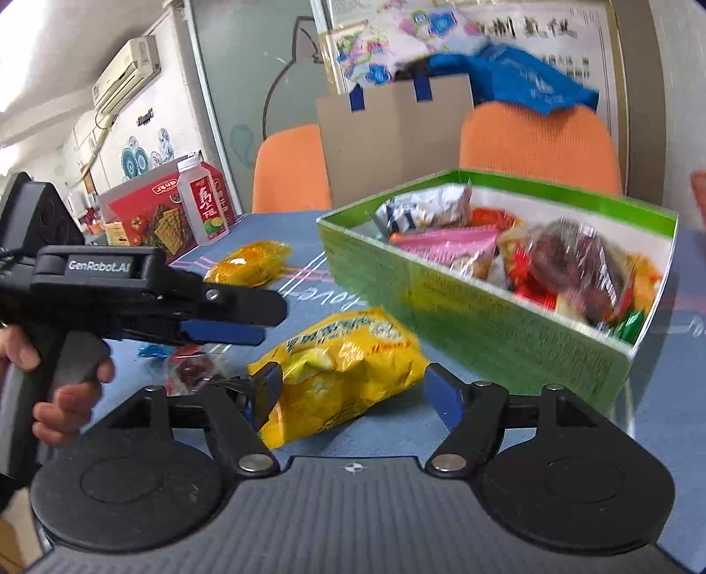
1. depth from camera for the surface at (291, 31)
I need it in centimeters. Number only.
91
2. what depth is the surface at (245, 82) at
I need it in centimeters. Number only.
112
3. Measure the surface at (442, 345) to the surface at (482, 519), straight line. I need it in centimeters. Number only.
17
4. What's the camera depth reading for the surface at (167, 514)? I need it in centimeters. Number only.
4
